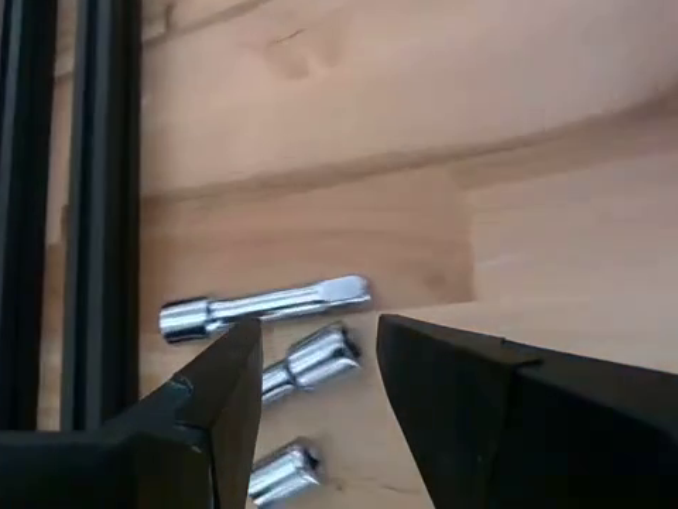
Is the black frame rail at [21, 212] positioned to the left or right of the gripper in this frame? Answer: Confirmed: left.
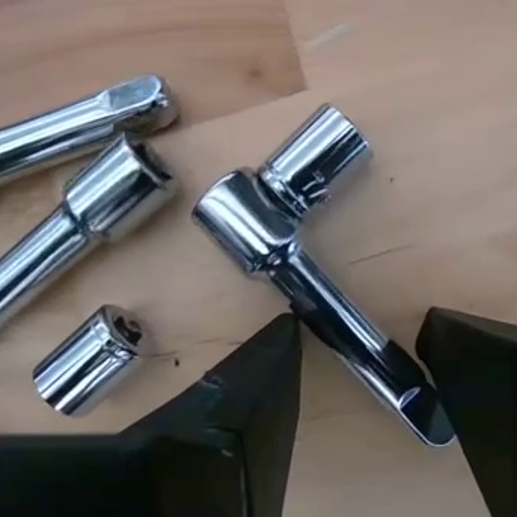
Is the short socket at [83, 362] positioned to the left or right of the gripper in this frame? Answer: Confirmed: left.
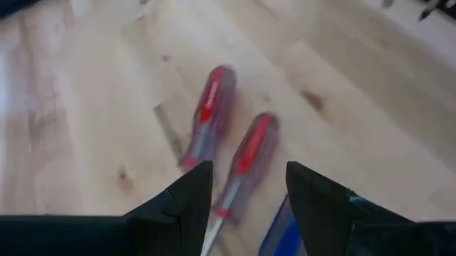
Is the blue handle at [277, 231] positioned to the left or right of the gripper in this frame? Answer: Confirmed: right.
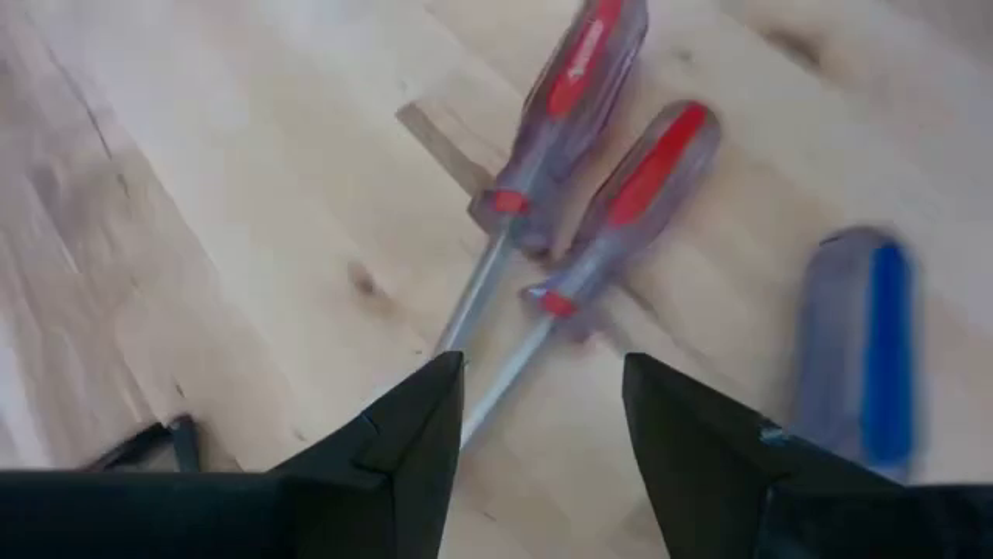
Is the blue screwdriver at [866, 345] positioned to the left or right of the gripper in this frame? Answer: Confirmed: right.
